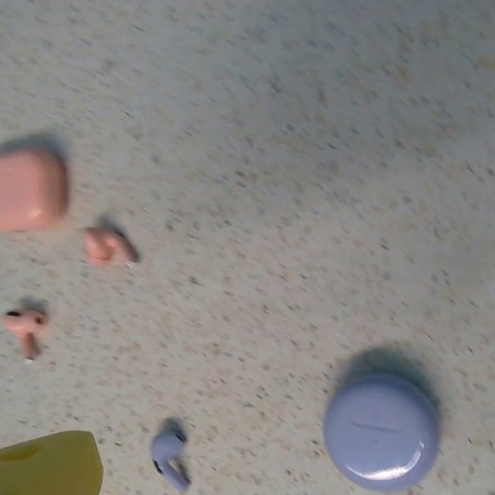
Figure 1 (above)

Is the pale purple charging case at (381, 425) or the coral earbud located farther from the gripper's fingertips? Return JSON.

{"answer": "coral earbud"}

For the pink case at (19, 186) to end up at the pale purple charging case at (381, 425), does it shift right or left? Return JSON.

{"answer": "right"}

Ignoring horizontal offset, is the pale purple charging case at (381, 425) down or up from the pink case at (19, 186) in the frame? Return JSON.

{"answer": "down"}

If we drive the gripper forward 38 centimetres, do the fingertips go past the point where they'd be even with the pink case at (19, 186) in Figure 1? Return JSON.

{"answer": true}

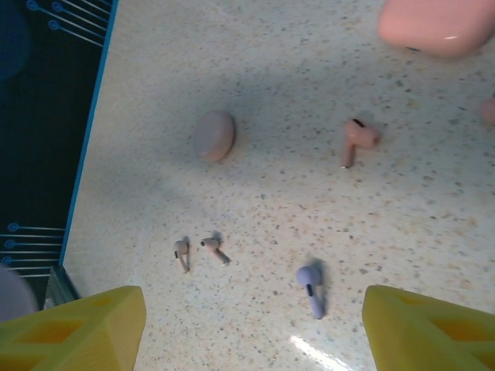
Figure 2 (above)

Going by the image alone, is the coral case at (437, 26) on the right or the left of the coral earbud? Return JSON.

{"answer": "right"}

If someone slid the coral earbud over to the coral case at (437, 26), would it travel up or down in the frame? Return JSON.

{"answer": "up"}

